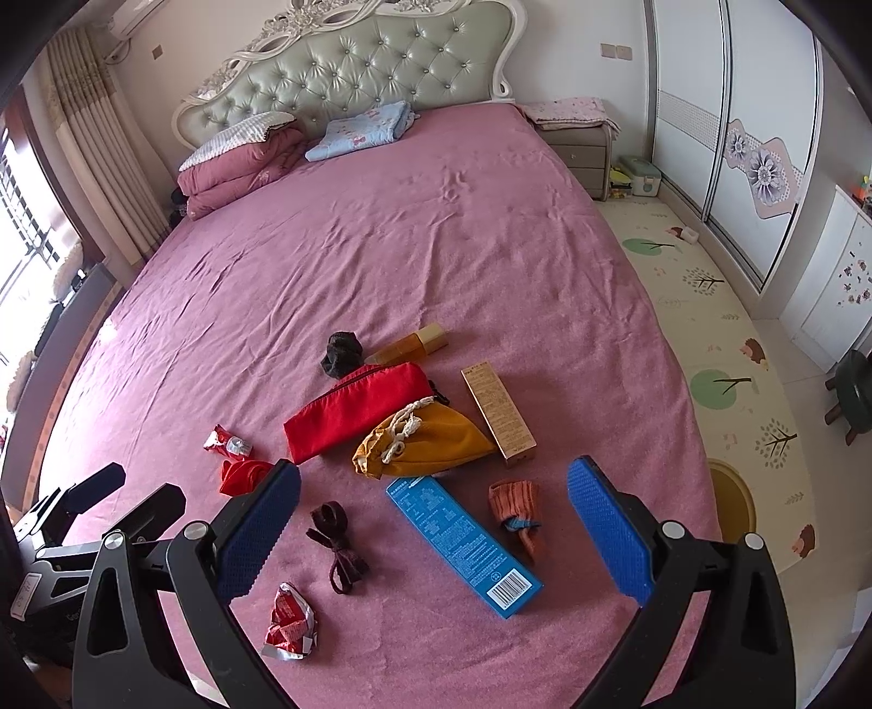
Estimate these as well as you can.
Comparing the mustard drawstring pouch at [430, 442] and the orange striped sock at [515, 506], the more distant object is the mustard drawstring pouch.
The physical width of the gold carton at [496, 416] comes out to 3.8 centimeters.
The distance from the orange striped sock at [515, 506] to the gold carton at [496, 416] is 10.1 centimeters.
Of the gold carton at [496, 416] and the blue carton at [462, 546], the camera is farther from the gold carton.
